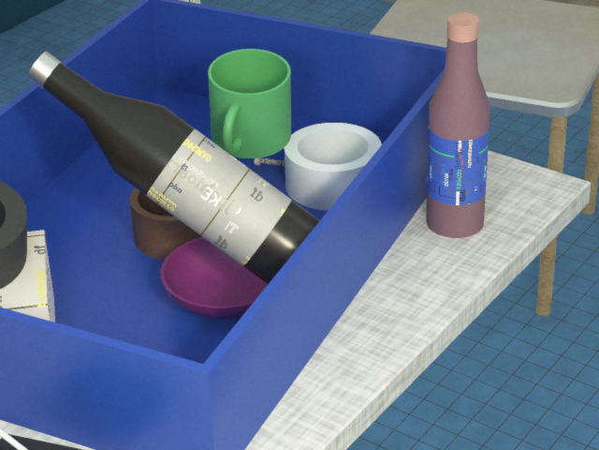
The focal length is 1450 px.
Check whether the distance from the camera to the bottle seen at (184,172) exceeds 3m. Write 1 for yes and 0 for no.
0

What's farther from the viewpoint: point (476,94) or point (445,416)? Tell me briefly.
Looks like point (445,416).

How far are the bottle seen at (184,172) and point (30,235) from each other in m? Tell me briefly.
Roughly 0.17m in a straight line.

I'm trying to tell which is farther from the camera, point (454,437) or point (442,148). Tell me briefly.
The farther one is point (454,437).

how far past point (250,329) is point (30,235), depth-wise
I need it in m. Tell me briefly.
Around 0.18m, I think.

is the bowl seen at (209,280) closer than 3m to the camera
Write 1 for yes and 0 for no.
1

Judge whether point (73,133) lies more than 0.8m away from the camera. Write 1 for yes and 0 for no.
1

